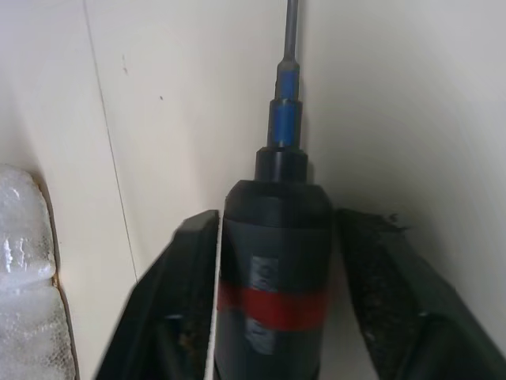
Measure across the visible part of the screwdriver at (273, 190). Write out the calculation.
True size ~ 2.8 cm
Endpoints: (233, 188), (326, 194)
Size in pixels = sqrt((326 - 233)**2 + (194 - 188)**2) = 93 px
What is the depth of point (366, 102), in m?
0.090
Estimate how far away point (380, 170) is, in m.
0.088
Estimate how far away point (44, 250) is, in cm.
18.2
